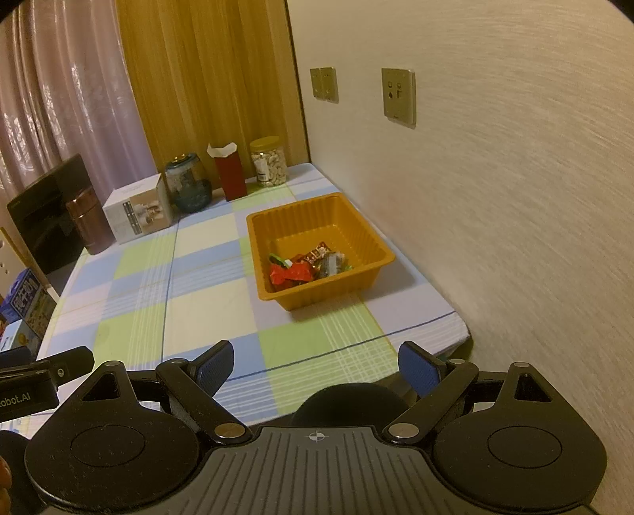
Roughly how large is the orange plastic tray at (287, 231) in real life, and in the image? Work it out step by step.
Physical size ≈ 21.5 cm
Opposite edges: (254, 266), (376, 233)
Size in pixels = √((376 - 254)² + (266 - 233)²) = 126 px
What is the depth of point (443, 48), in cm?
25.8
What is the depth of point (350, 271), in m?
0.44
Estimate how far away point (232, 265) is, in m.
0.61
